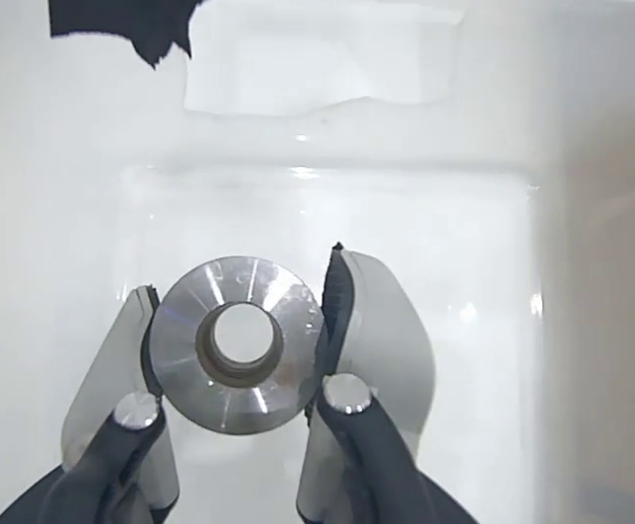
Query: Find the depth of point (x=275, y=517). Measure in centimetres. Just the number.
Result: 17.4
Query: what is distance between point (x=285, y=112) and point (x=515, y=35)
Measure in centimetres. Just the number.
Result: 7.0
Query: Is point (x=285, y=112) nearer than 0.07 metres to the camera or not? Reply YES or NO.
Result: NO
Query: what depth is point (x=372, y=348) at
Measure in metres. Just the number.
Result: 0.101
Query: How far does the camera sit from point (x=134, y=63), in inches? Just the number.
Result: 5.0
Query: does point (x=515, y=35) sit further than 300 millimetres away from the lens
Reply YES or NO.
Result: NO
